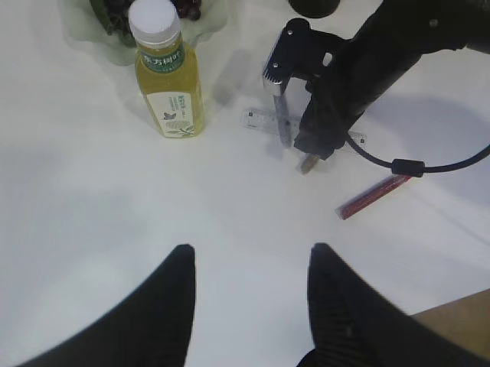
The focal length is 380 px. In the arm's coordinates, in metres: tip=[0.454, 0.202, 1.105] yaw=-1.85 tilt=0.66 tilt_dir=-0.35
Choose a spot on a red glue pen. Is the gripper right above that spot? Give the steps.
Red glue pen: at (374, 196)
Going straight down, the gripper lands at: (231, 278)
Gap right in the picture ≈ 0.177 m
Gap up in the picture ≈ 0.102 m
Picture right, in the arm's axes = (cos(yaw), sin(yaw)) = (cos(-1.85), sin(-1.85)) = (-0.276, -0.961)
Picture up, in the arm's axes = (-sin(yaw), cos(yaw)) = (0.961, -0.276)
Move = gap right × picture right + gap up × picture up = 0.177 × (-0.276, -0.961) + 0.102 × (0.961, -0.276) = (0.049, -0.198) m
New position = tip + move = (0.454, 0.202) + (0.049, -0.198) = (0.503, 0.004) m
Length of the move = √(0.049² + (-0.198)²) = 0.204 m
Lined up (within 0.02 m)? 0.204 ≥ 0.02, so no
